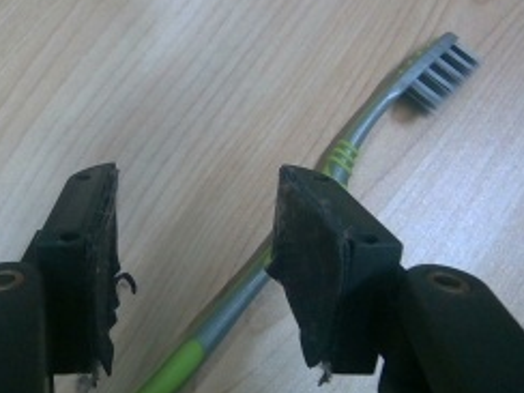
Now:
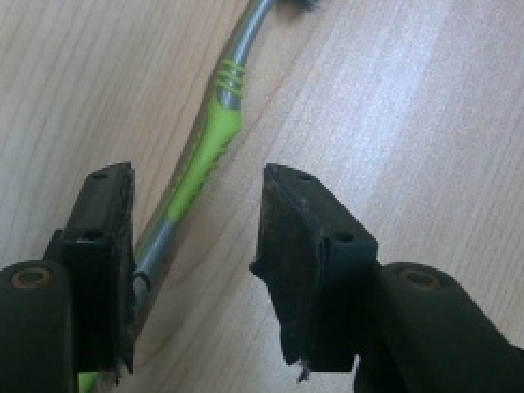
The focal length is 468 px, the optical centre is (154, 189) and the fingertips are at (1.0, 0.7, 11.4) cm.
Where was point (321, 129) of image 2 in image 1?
[417, 222]
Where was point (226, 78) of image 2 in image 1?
[341, 155]
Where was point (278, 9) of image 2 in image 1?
[394, 110]
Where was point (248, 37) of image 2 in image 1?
[366, 125]
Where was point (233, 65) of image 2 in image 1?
[348, 145]
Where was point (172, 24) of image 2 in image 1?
[297, 102]
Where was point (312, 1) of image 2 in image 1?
[429, 107]
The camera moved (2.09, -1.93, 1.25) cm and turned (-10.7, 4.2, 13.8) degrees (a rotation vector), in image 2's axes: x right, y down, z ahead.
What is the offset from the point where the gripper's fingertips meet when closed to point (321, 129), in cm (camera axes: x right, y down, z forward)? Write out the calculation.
Match in image 1: (417, 222)
Lens distortion: small
Corrected for the turn = (417, 222) rotated by (10.7, -4.2, -13.8) degrees = (368, 77)
Shift in y = 77 - 129 = -52 px
Pixels from centre = 77 - 189 = -112 px
Depth = (focal length * move down - pixels from centre * move ahead) / shift = (468 * (-1.93) - (-112) * 1.25) / (-52) = (-903.24 - (-140)) / (-52) = -763.24 / (-52) = 14.7 cm
Right of the camera = (x - centre x) * depth / focal length = (321 - 154) * 14.7 / 468 = 5.2 cm
Down from the camera = (y - centre y) * depth / focal length = (129 - 189) * 14.7 / 468 = -1.9 cm
Offset = (right, down, depth) - fingertips = (5.2, -1.9, 14.7) - (1.0, 0.7, 11.4) = (4.2, -2.6, 3.3) cm
If I closed now, would that point be between the fingertips? no
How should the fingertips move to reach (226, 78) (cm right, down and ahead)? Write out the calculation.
Match in image 1: (341, 155)
Lens distortion: small
Corrected for the turn = (341, 155) rotated by (10.7, -4.2, -13.8) degrees = (285, 27)
Shift in x = 285 - 226 = 59 px
Pixels from centre = 285 - 154 = 131 px
Depth = (focal length * move right - pixels from centre * move ahead) / shift = (468 * 2.09 - 131 * 1.25) / 59 = (978.12 - 163.75) / 59 = 814.37 / 59 = 13.8 cm
Right of the camera = (x - centre x) * depth / focal length = (226 - 154) * 13.8 / 468 = 2.1 cm
Down from the camera = (y - centre y) * depth / focal length = (78 - 189) * 13.8 / 468 = -3.3 cm
Offset = (right, down, depth) - fingertips = (2.1, -3.3, 13.8) - (1.0, 0.7, 11.4) = (1.1, -4.0, 2.4) cm
If I closed now, would that point be between the fingertips? no
